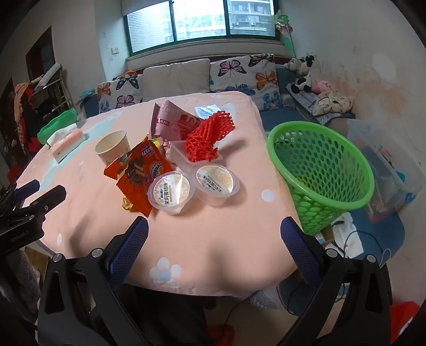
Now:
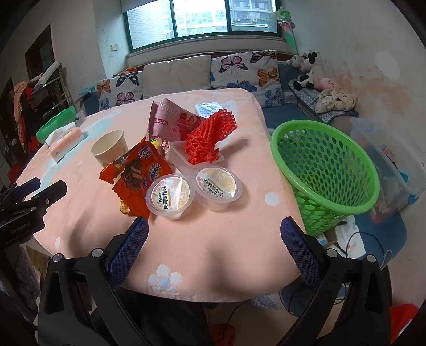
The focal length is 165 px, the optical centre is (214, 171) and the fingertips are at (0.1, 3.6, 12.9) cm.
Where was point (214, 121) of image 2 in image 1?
[213, 122]
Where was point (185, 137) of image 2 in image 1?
[185, 137]
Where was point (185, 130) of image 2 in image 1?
[185, 130]
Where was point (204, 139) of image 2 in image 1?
[203, 139]
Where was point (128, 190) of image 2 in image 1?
[131, 186]
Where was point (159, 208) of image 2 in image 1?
[161, 204]
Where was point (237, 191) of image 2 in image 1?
[234, 187]
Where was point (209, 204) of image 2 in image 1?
[208, 199]
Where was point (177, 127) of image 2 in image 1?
[178, 128]
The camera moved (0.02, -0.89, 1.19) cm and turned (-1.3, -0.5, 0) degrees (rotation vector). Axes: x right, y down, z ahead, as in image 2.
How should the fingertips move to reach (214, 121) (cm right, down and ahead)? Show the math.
Match in image 1: (213, 122)
Lens distortion: small
Without the rotation = (213, 122) rotated by (1.3, 0.5, 0) degrees = (214, 118)
Parallax in y = 118 - 121 = -3 px, too small to triangulate
Estimated depth ≈ 25.2 cm
Right of the camera ≈ 0.1 cm
Down from the camera ≈ -7.9 cm
Offset = (right, down, depth) - fingertips = (0.1, -7.9, 25.2) - (0.1, 3.6, 12.9) = (0.0, -11.5, 12.3) cm
If I closed now, would that point be between the fingertips? no
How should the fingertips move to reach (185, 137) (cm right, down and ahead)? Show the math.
Match in image 1: (185, 137)
Lens distortion: small
Without the rotation = (185, 137) rotated by (1.3, 0.5, 0) degrees = (186, 133)
Parallax in y = 133 - 137 = -4 px, too small to triangulate
Estimated depth ≈ 26.0 cm
Right of the camera ≈ -4.7 cm
Down from the camera ≈ -5.5 cm
Offset = (right, down, depth) - fingertips = (-4.7, -5.5, 26.0) - (0.1, 3.6, 12.9) = (-4.8, -9.1, 13.1) cm
If I closed now, would that point be between the fingertips? no
